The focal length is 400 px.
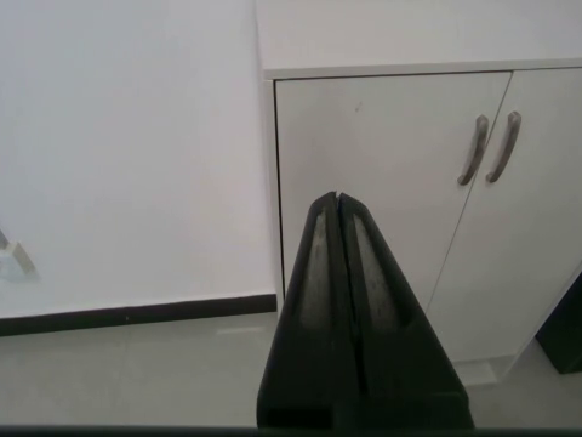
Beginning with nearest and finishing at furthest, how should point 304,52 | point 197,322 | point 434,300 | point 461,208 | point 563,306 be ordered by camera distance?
point 304,52 → point 461,208 → point 434,300 → point 563,306 → point 197,322

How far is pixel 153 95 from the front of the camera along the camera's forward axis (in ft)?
2.231

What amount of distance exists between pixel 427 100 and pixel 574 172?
256 mm

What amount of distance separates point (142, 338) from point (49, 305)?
237 millimetres

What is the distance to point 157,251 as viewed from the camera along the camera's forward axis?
2.993 ft

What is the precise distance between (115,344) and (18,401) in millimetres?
229

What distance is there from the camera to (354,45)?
0.408 metres

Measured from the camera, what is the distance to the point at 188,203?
830mm

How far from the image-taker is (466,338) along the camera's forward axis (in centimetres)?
76.9

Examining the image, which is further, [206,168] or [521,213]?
[206,168]

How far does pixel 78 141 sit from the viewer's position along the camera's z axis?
0.723 m

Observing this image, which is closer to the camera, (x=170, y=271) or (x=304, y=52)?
(x=304, y=52)

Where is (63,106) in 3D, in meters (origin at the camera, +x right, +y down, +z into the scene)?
(-0.379, -0.187, 0.679)

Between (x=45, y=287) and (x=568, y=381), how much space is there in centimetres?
127.6

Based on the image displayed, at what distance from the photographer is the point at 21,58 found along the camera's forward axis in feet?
2.060

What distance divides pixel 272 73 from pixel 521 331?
0.722 m

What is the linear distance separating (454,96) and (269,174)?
0.211 m

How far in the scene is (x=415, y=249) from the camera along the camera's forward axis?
569 millimetres

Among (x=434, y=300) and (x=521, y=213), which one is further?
(x=434, y=300)

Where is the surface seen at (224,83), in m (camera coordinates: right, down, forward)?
(-0.110, -0.226, 0.674)

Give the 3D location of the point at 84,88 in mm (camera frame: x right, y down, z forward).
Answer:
(-337, -213, 663)

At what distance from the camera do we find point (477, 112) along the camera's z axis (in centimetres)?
42.8

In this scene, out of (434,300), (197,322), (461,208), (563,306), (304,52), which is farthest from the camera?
(197,322)
